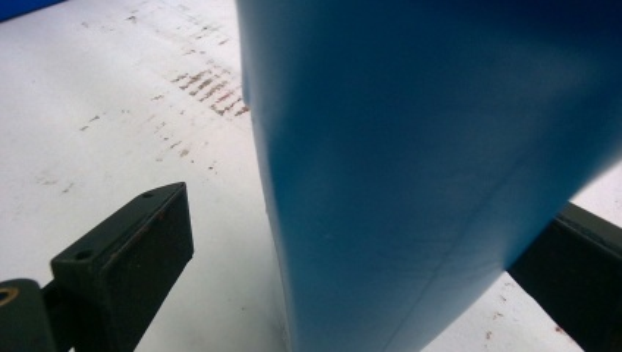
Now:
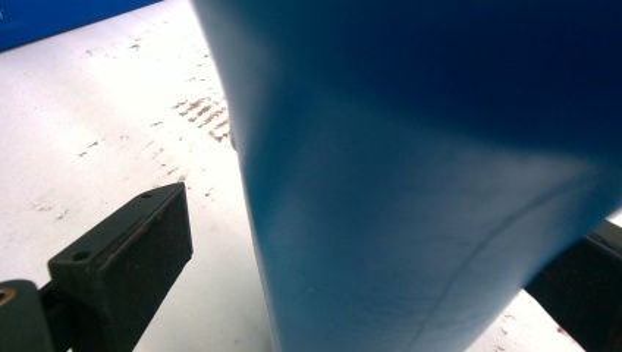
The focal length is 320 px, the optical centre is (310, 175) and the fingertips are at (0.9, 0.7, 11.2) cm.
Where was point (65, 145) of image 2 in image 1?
[66, 119]
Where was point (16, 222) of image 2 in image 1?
[23, 195]
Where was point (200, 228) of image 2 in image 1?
[203, 201]
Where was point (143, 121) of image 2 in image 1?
[143, 94]
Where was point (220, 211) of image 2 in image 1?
[224, 185]
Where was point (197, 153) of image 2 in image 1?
[199, 126]
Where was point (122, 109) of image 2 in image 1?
[122, 82]
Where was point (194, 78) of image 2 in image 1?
[193, 51]
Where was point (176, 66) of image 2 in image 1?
[175, 39]
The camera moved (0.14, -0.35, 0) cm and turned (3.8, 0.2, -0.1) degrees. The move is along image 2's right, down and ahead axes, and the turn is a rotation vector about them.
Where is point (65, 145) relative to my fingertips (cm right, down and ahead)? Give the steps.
In image 1: (66, 119)
Lens distortion: small
With the camera's turn undone = (66, 119) rotated by (-3.8, -0.2, 0.1) degrees = (67, 140)
Disparity in y = 140 − 145 = -5 px, too small to triangulate
Depth by eye ≈ 22.3 cm
Right of the camera ≈ -17.3 cm
Down from the camera ≈ -2.1 cm
Offset = (right, down, depth) − fingertips = (-17.3, -2.1, 22.3) − (0.9, 0.7, 11.2) = (-18.2, -2.8, 11.1) cm
Would the fingertips close on that exact spot? no
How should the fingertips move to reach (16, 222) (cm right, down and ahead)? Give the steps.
In image 1: (23, 195)
Lens distortion: small
With the camera's turn undone = (23, 195) rotated by (-3.8, -0.2, 0.1) degrees = (19, 216)
Disparity in y = 216 − 222 = -6 px, too small to triangulate
Depth by eye ≈ 18.2 cm
Right of the camera ≈ -16.9 cm
Down from the camera ≈ 2.7 cm
Offset = (right, down, depth) − fingertips = (-16.9, 2.7, 18.2) − (0.9, 0.7, 11.2) = (-17.8, 2.0, 7.0) cm
Would the fingertips close on that exact spot? no
